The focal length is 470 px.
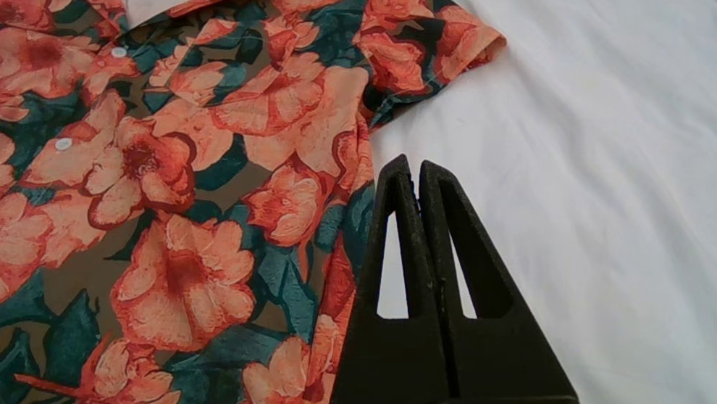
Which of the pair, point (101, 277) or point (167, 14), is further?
point (167, 14)

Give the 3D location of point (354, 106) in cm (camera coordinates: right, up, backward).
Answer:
(-0.3, 7.3, -35.2)

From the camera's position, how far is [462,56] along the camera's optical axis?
1.272 feet

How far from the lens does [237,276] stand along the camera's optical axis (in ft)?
1.030

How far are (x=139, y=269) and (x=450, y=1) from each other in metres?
0.348

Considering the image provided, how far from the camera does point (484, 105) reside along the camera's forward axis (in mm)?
380

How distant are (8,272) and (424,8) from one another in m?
0.391

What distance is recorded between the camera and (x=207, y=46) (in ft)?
1.422

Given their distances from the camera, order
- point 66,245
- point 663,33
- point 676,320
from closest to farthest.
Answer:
point 676,320 < point 66,245 < point 663,33

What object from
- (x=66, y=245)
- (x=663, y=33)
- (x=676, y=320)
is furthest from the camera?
(x=663, y=33)

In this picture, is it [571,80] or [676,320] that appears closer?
[676,320]

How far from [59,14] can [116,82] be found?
5.76 inches

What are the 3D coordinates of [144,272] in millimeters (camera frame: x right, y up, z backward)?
(-147, -48, -325)

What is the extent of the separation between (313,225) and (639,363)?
0.223 metres

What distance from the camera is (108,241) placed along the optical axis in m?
0.339

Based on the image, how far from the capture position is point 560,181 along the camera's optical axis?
0.335m

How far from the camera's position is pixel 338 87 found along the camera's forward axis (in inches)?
14.60

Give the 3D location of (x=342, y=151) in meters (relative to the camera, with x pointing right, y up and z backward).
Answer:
(-0.011, 0.037, -0.344)

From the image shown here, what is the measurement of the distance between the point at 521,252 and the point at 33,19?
0.514 m

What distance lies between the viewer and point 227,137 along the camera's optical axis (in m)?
0.378

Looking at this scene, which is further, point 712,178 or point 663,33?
point 663,33

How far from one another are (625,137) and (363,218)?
0.219 metres

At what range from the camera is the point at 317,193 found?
0.342 metres
